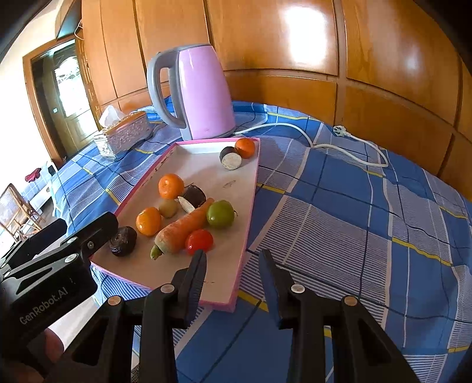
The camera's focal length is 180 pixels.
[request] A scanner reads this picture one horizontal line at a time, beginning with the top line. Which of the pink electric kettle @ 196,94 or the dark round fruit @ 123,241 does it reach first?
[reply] the pink electric kettle
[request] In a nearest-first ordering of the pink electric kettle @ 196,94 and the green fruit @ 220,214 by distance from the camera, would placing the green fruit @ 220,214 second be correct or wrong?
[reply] wrong
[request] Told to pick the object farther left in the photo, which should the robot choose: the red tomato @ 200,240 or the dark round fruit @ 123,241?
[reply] the dark round fruit
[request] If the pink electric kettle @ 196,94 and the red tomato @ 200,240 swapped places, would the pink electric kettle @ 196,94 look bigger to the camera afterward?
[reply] yes
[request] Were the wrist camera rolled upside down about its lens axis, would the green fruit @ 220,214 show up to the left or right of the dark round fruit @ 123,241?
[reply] left
